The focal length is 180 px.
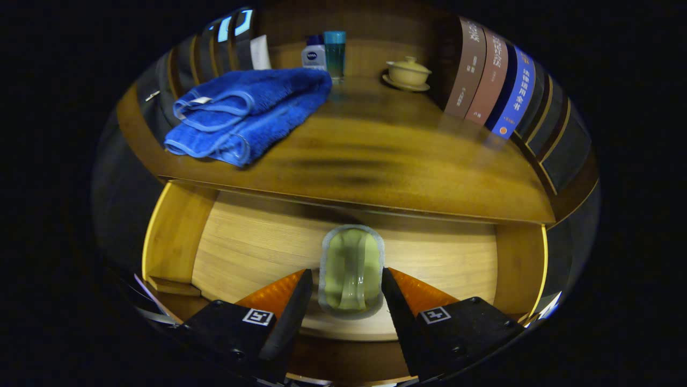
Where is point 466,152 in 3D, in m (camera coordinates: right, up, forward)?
(0.126, 0.058, 0.150)

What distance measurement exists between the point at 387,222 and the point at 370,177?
113 millimetres

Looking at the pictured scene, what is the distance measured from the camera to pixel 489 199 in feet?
0.39

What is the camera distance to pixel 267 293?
93 mm

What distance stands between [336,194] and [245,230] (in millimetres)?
180

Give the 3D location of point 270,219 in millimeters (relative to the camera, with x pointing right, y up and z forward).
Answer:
(-108, -30, 229)

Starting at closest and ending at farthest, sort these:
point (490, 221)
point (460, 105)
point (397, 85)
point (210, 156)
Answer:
point (490, 221) < point (210, 156) < point (460, 105) < point (397, 85)

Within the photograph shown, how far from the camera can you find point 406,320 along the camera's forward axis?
0.07m

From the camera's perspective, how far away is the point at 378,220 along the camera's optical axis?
0.732ft

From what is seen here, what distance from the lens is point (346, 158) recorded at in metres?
0.14

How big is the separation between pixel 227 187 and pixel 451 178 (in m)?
0.19

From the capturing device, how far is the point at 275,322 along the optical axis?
61mm

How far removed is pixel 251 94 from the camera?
0.10 m

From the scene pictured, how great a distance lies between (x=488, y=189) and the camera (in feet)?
0.41

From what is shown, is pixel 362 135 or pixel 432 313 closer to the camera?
pixel 432 313

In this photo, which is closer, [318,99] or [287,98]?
[287,98]

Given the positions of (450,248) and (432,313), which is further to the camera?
(450,248)

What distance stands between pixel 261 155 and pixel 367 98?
0.17 metres

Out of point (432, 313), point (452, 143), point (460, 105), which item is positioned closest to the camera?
point (432, 313)

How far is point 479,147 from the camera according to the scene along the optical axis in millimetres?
158

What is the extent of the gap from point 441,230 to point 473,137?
0.15 metres

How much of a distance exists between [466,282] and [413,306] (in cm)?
17.1

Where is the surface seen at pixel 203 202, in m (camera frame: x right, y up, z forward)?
(-0.227, -0.003, 0.209)
